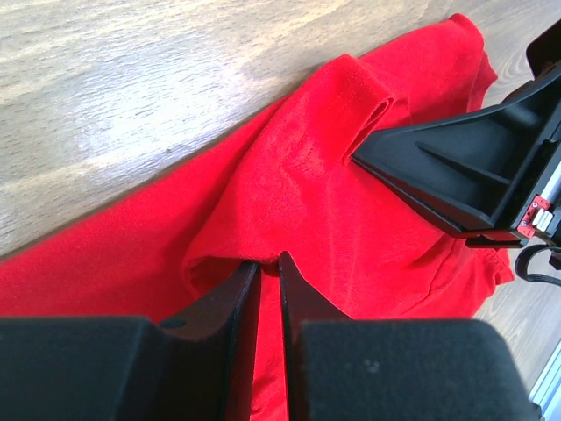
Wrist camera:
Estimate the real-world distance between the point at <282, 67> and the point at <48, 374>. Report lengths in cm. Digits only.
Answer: 15.9
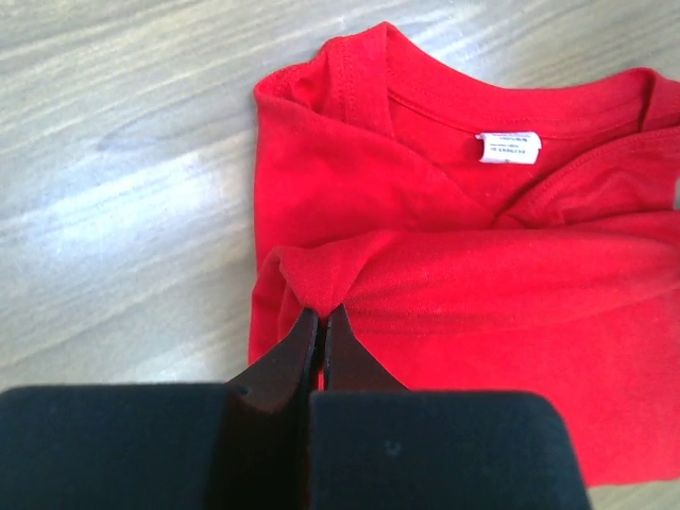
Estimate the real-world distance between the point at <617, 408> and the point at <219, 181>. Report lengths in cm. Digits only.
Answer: 24.5
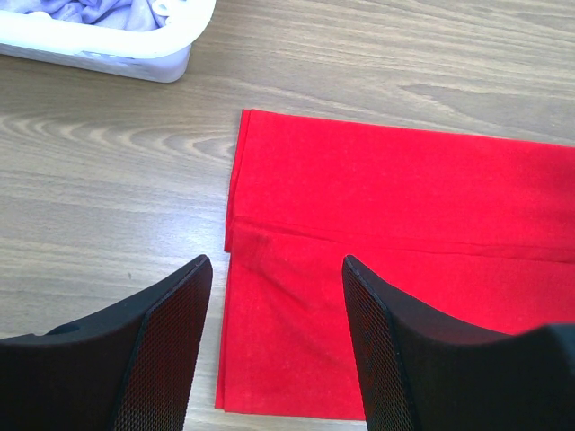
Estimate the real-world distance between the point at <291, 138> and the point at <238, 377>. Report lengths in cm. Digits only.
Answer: 18.8
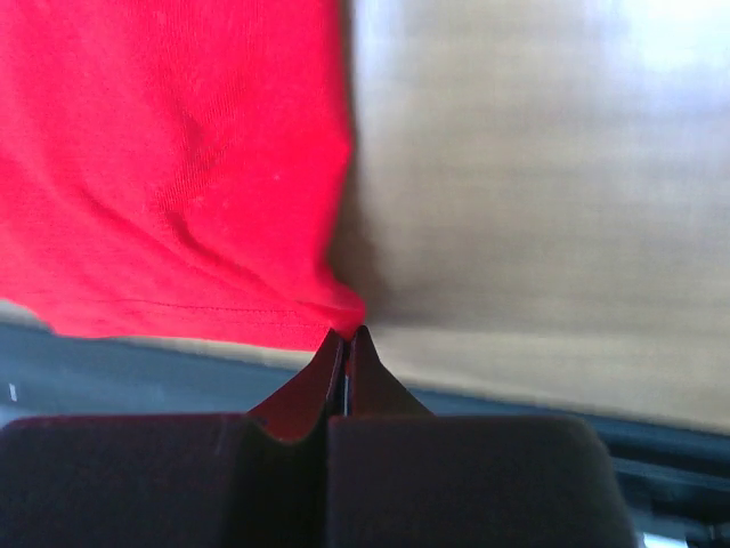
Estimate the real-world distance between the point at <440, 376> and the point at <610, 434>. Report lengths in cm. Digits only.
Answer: 6.7
